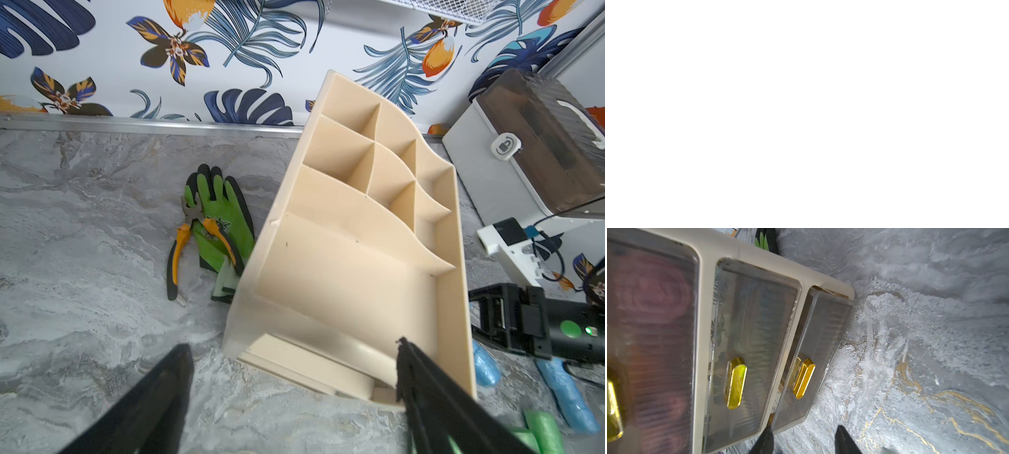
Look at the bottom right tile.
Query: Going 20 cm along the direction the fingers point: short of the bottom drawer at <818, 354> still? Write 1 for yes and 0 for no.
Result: 0
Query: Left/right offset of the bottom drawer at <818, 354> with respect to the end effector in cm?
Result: right 1.4 cm
